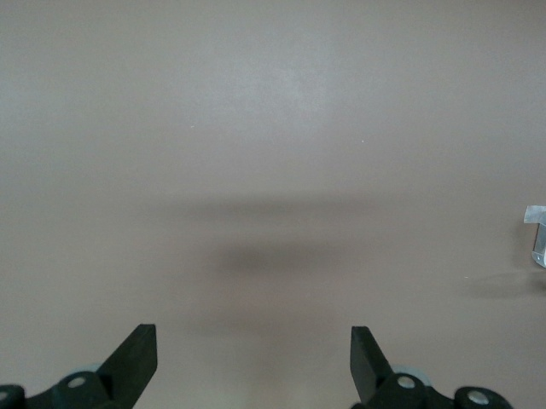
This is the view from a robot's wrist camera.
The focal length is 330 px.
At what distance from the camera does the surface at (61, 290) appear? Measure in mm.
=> Looks like 586 mm.
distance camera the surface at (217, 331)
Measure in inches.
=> About 23.7 in from the camera.
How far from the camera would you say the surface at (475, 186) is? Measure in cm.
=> Approximately 54.7 cm.
